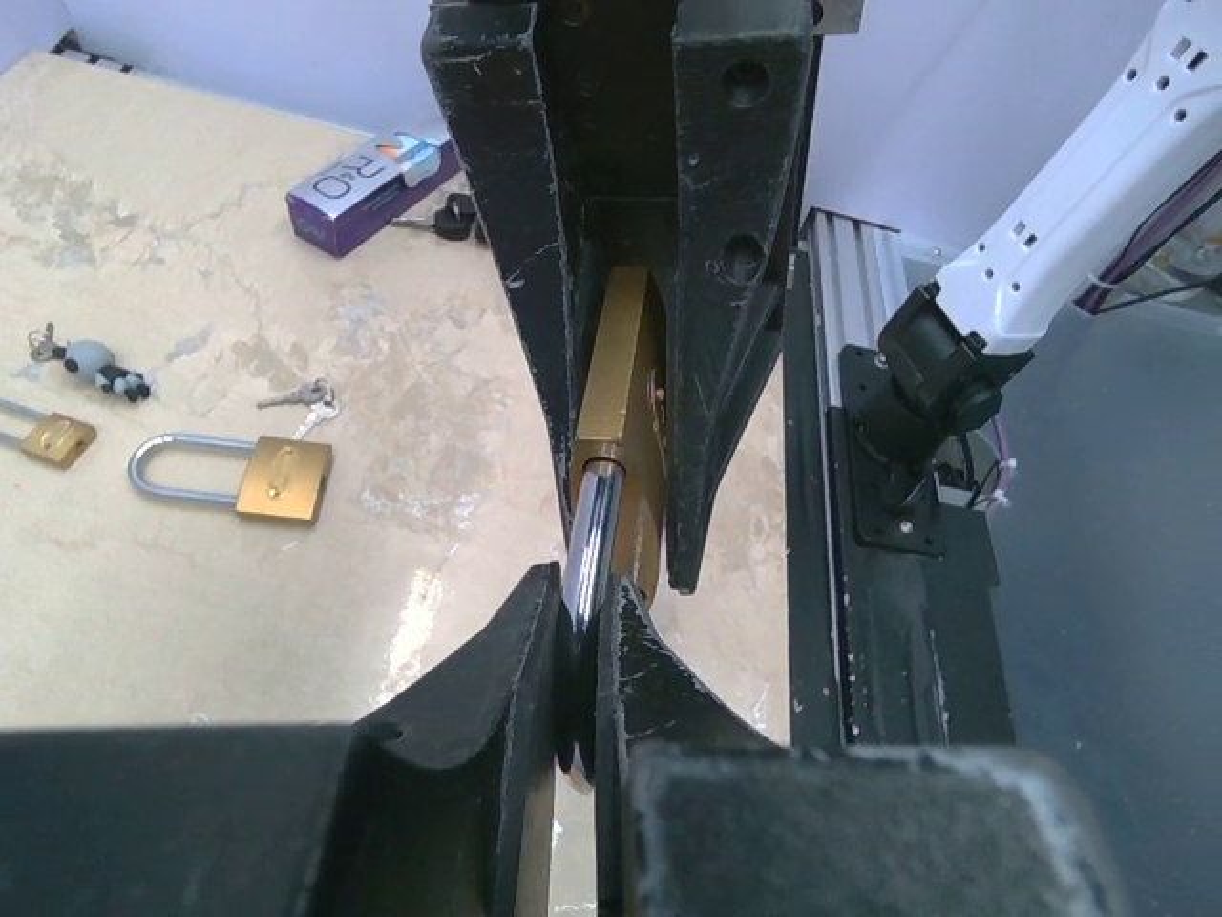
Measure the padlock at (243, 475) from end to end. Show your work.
Physical size ≈ 12.0 cm
Edge pixels: (128, 463), (326, 484)
Size in pixels = √((326 − 128)² + (484 − 463)²) = 199 px
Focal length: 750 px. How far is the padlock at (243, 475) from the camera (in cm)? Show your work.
Distance = focal length × physical size / size in pixels = 750 × 12.0 / 199 = 45.2 cm
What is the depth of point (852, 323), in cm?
68.3
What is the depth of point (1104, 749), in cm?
48.7
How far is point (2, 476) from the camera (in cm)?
43.8
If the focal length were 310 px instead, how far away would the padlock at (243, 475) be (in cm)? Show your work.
Distance = focal length × physical size / size in pixels = 310 × 12.0 / 199 = 18.7 cm
